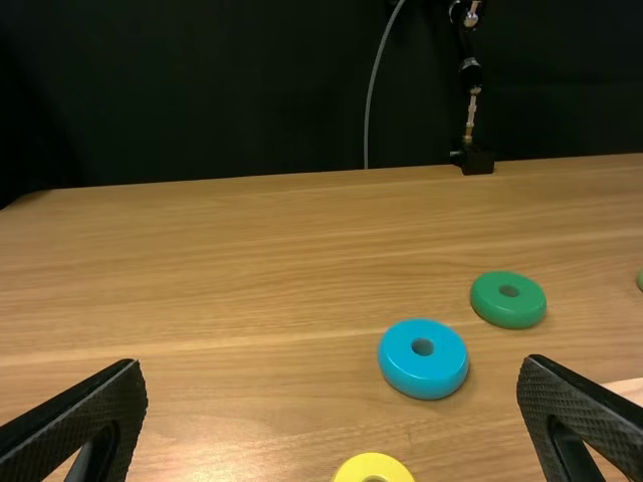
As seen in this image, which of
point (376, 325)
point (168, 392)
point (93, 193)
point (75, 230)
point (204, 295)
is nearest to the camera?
point (168, 392)

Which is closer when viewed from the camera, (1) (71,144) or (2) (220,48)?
(2) (220,48)

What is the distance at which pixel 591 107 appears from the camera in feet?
2.294

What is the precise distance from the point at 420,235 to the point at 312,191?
17.7 centimetres

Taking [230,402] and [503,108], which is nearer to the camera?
[230,402]

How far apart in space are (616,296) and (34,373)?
473 mm

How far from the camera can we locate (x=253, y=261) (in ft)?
1.325

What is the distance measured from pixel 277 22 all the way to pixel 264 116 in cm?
14.3

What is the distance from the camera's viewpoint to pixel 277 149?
2.245ft

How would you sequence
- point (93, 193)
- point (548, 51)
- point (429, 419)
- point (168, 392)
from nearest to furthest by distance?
point (429, 419)
point (168, 392)
point (93, 193)
point (548, 51)

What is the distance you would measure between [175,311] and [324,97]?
1.464 feet

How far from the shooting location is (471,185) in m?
0.551

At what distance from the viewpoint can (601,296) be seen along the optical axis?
0.338 metres

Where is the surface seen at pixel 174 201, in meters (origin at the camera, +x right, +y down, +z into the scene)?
(-0.207, -0.052, 0.538)

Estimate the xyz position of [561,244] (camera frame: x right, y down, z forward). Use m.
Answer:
(0.249, 0.006, 0.412)

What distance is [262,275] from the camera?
0.382 m

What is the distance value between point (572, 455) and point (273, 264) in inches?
13.68

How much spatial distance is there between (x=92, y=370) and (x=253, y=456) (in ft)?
0.479

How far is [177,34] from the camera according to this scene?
58.4 centimetres

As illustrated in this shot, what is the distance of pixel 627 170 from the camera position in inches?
22.83

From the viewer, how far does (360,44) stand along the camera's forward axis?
2.010ft

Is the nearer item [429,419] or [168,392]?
[429,419]

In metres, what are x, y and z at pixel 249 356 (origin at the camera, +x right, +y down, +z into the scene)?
(-0.057, 0.089, 0.295)
